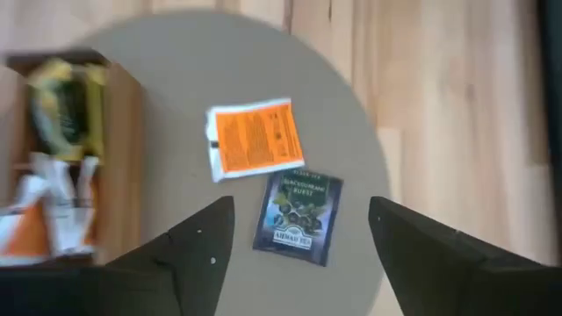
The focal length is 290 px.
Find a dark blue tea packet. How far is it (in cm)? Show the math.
Pixel: (301, 197)
Opposite edges: (289, 256), (309, 171)
Span in the image = sqrt((309 - 289)^2 + (256 - 171)^2) = 87 px
True span ≈ 7.4 cm
Distance from the camera = focal length * true span / span in the image = 290 * 7.4 / 87 = 24.7 cm
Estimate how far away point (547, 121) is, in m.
0.260
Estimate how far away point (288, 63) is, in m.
0.274
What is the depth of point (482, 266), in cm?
5.8
